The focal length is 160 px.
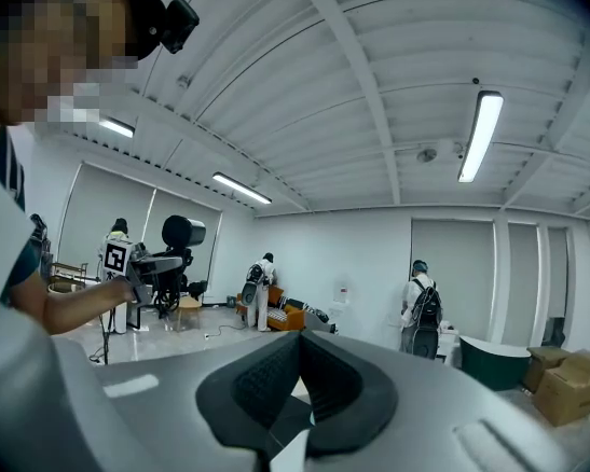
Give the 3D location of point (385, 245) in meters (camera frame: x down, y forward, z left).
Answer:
(0.152, 2.761, -1.674)

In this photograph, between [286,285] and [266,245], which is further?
[266,245]

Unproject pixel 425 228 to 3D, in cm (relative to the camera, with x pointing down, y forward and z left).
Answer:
(-16.6, 249.3, -238.1)

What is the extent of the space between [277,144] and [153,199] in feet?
10.373

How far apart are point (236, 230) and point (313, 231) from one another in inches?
88.72

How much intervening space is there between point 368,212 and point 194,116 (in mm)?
3249

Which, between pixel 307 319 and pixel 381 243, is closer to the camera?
pixel 307 319

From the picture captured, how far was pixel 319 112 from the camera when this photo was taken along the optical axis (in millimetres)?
1456

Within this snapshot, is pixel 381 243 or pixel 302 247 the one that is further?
pixel 302 247

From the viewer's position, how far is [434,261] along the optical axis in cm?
227.9

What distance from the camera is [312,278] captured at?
11.233 feet

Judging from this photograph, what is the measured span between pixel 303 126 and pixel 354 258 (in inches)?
94.42

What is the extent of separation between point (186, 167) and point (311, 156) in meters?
2.518

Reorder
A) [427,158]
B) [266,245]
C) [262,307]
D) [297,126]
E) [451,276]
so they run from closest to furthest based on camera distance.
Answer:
[427,158] < [297,126] < [451,276] < [262,307] < [266,245]

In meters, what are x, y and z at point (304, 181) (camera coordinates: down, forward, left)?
(-1.001, 2.921, -0.174)

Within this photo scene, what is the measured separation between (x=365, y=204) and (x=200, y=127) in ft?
9.774

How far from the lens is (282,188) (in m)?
3.068

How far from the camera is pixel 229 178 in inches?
96.88

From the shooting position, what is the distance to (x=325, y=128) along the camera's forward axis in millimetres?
1659

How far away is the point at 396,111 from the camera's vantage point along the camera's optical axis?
120.0cm

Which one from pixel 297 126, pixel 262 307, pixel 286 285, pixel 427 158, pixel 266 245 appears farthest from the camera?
pixel 266 245

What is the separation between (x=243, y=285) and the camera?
4648 millimetres

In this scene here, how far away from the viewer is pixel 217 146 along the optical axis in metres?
2.032
